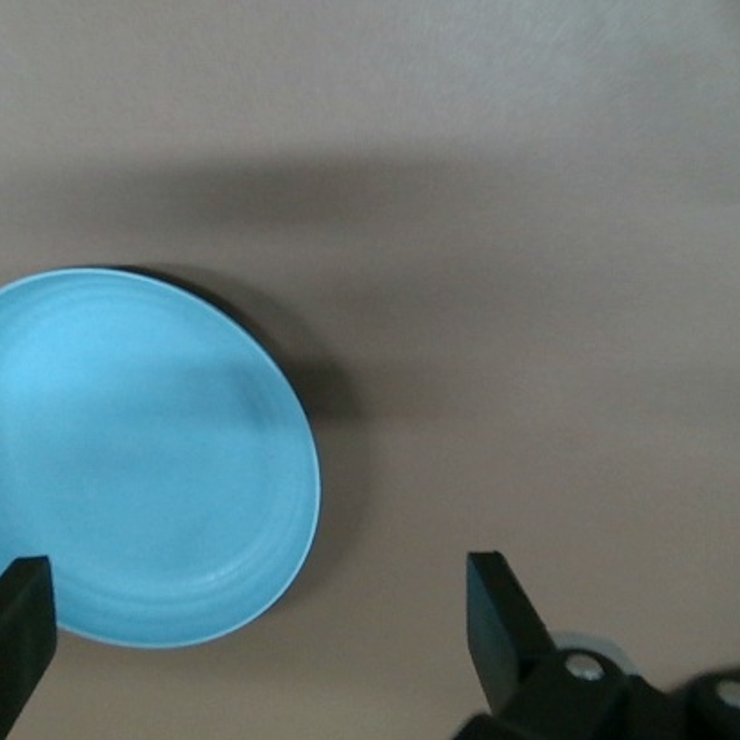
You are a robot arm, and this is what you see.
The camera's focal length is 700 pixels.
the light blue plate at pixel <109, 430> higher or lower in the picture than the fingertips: higher
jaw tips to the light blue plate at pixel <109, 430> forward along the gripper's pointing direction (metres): 0.19
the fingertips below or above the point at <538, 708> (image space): above
